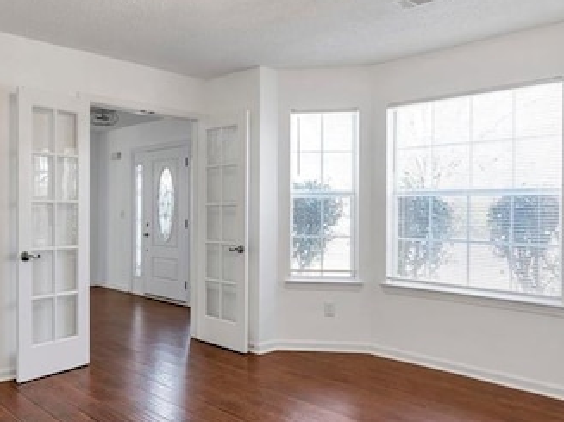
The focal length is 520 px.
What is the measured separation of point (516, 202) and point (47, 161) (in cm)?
348

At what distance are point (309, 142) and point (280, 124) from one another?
1.04 ft

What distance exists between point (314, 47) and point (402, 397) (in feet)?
8.66

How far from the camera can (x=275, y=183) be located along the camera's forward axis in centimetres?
486

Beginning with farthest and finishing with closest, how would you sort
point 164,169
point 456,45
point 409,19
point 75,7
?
1. point 164,169
2. point 456,45
3. point 409,19
4. point 75,7

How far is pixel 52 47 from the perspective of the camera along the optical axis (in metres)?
3.77

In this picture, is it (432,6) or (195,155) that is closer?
(432,6)

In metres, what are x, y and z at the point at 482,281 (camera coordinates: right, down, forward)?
(1.47, 0.54, 4.37)

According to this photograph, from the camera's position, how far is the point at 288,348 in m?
4.85

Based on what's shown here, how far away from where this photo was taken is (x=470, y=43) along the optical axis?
171 inches

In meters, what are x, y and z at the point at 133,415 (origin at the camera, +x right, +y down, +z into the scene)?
(-0.91, 1.25, 3.08)

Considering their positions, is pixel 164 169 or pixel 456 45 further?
pixel 164 169

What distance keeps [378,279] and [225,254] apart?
4.48 feet

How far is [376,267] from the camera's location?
4855 millimetres

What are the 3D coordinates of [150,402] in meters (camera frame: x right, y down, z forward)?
(-0.86, 1.25, 3.33)

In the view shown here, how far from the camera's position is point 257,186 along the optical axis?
4714mm

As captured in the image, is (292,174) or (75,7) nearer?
(75,7)

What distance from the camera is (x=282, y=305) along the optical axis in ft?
16.1

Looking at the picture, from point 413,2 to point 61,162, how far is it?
265 centimetres

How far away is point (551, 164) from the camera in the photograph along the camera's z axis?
4098 mm

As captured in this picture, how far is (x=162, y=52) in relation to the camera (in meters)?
4.14

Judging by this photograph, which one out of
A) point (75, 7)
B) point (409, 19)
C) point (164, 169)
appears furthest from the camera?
point (164, 169)

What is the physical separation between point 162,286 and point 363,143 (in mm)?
3709
